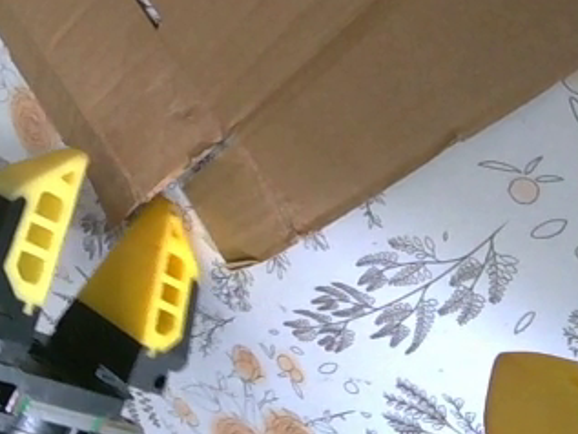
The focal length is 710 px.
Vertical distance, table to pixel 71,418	85 millimeters
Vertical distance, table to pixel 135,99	0 millimeters
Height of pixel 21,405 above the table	100 millimeters
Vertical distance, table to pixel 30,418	98 millimeters
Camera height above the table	182 millimeters
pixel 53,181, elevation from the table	59 millimeters
